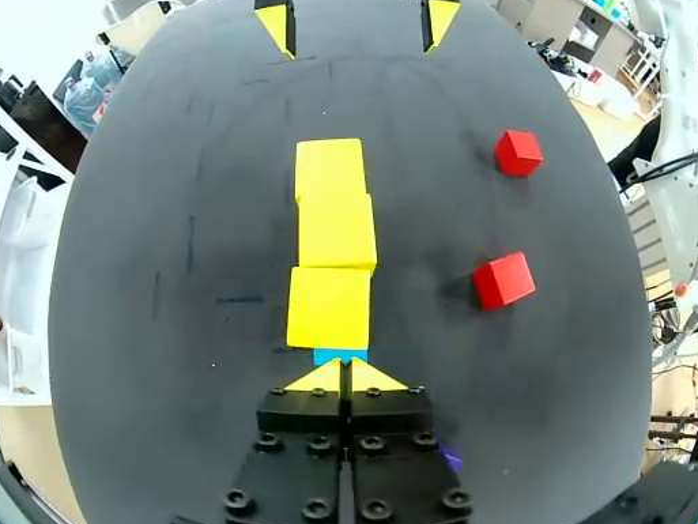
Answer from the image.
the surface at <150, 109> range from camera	25 cm
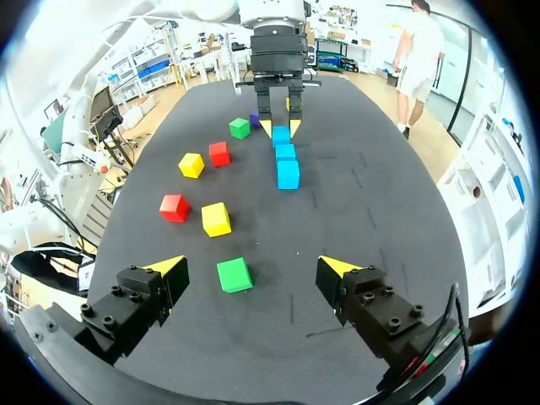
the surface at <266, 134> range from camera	35 cm
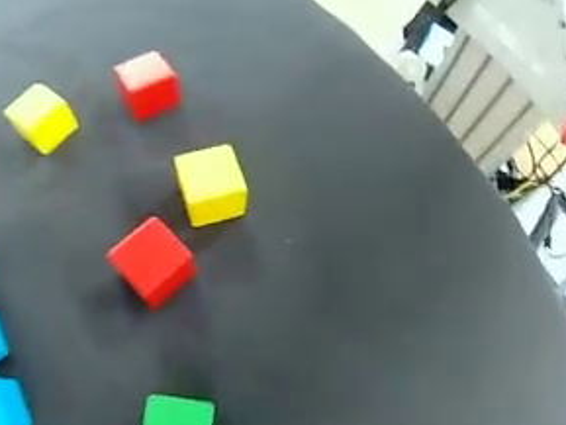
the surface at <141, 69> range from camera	24 cm
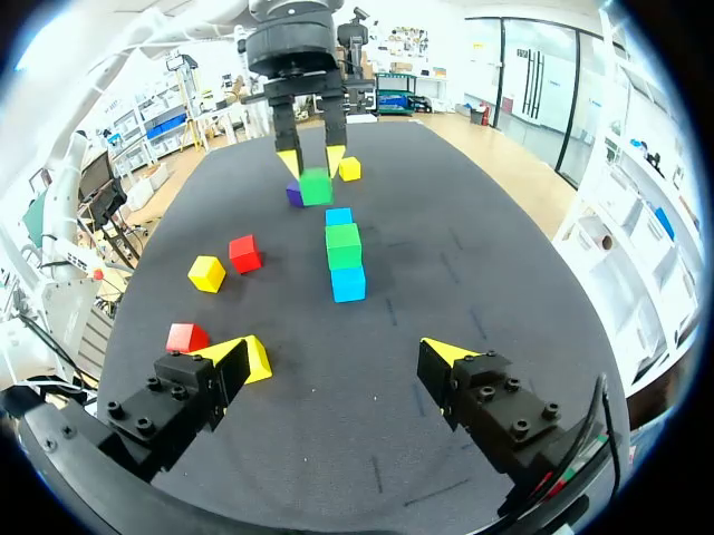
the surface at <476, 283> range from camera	23 cm
